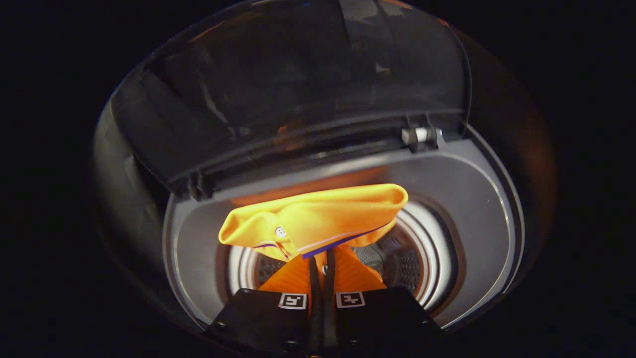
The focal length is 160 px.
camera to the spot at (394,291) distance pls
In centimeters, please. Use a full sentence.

The z-distance from the camera to the spot at (394,291) is 5.2 centimeters.

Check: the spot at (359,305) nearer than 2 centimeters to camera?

No

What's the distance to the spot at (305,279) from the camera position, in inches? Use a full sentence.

The distance between the lens and the spot at (305,279) is 3.3 inches.

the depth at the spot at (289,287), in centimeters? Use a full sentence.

Measured from the camera, the spot at (289,287) is 7.3 centimeters away.

